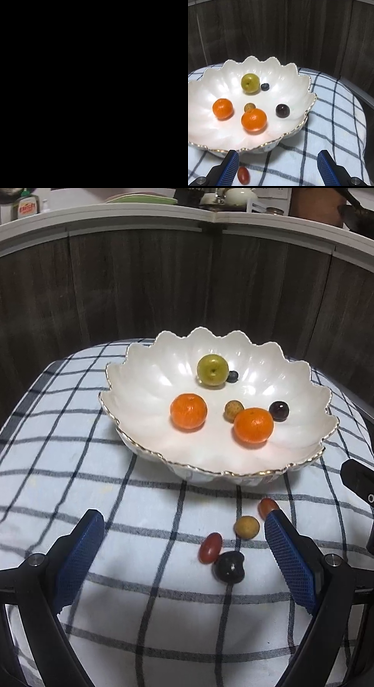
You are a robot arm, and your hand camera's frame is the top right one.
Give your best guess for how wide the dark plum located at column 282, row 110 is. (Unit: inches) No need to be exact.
Edge to edge, the dark plum located at column 282, row 110 spans 1 in.
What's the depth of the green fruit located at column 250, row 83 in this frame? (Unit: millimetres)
The green fruit located at column 250, row 83 lies at roughly 327 mm from the camera.
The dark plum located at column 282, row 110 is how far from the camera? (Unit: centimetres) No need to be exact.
The dark plum located at column 282, row 110 appears at a camera distance of 28 cm.
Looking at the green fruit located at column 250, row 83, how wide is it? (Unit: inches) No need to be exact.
Measured across, the green fruit located at column 250, row 83 comes to 2 in.
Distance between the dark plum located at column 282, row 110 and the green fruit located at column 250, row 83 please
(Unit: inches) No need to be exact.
The distance separating the dark plum located at column 282, row 110 and the green fruit located at column 250, row 83 is roughly 4 in.
